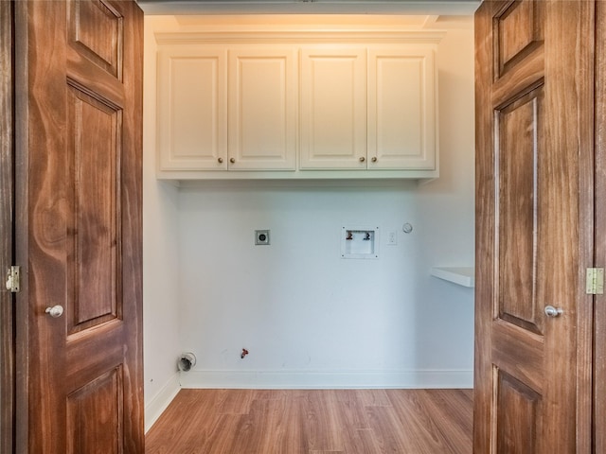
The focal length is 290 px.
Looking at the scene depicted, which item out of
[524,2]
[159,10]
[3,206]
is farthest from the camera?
[159,10]

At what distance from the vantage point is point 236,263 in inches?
88.8

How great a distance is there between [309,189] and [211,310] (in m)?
1.18

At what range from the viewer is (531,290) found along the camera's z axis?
3.03 feet

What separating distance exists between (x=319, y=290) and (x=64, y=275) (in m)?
1.65

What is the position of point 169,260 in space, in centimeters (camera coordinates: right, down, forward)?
(-95, 24, 210)

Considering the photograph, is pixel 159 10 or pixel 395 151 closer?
pixel 159 10

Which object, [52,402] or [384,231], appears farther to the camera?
[384,231]

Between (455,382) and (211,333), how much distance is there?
6.19ft

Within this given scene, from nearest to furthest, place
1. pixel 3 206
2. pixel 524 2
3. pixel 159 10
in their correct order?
pixel 3 206, pixel 524 2, pixel 159 10

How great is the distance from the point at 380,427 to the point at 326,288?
36.6 inches

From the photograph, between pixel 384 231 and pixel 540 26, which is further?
pixel 384 231

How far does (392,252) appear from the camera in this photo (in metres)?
2.25

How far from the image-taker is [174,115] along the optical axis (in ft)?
6.25

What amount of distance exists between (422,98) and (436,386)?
6.77ft

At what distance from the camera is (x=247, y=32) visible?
1861 mm

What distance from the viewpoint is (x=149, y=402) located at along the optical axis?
1803 millimetres

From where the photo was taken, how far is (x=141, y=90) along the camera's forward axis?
1245mm

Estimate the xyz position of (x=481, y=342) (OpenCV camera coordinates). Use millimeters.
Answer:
(699, 454, 1154)

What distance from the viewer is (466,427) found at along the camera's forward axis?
1780mm

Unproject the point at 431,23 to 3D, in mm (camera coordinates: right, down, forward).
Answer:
(901, -1434, 2070)

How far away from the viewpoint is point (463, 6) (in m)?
1.19

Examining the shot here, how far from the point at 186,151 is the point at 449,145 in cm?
191
